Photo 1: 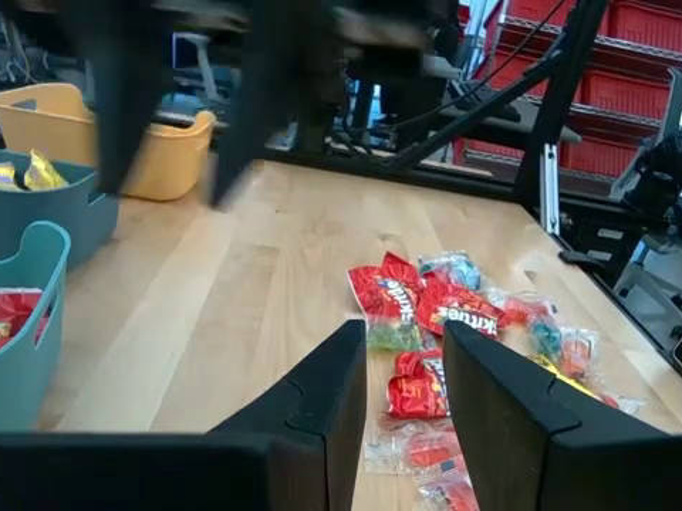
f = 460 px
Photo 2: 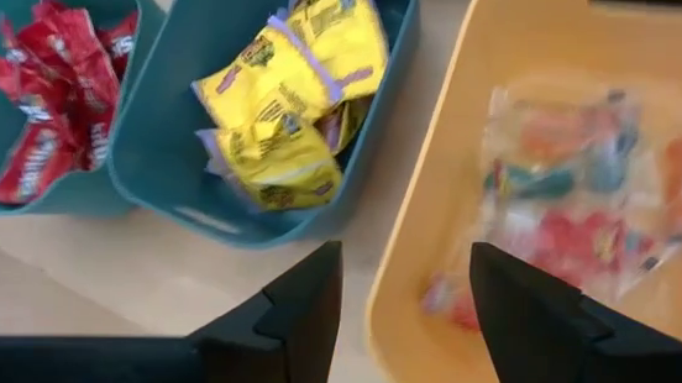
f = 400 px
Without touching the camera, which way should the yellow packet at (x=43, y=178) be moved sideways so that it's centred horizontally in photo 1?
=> right
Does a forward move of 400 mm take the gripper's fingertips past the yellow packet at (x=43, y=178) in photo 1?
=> yes
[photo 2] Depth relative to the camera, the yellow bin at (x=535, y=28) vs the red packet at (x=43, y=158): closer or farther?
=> closer
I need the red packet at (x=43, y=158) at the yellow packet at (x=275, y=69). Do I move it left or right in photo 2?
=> right
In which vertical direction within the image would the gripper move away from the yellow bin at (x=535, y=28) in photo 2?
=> down
